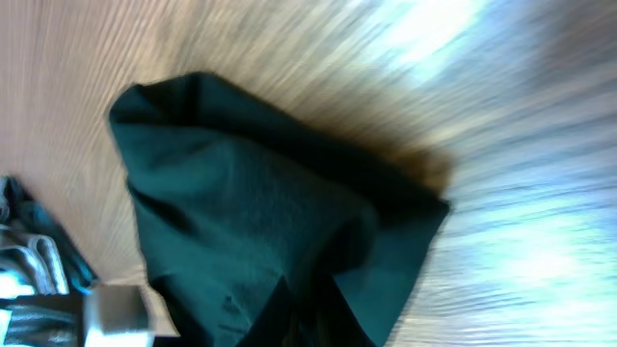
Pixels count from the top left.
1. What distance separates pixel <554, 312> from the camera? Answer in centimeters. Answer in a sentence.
The z-distance from the camera to pixel <554, 312> is 12.8cm.
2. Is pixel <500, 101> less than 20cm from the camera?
yep
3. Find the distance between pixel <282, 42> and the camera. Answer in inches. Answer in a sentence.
From the viewpoint of this photo, pixel <282, 42> is 5.4in away.
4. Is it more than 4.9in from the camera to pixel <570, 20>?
nope
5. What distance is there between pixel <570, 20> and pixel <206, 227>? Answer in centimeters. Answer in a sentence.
As the crow flies, pixel <570, 20> to pixel <206, 227> is 16.1cm.
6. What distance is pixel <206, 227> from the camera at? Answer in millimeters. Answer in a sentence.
Measured from the camera, pixel <206, 227> is 160mm away.
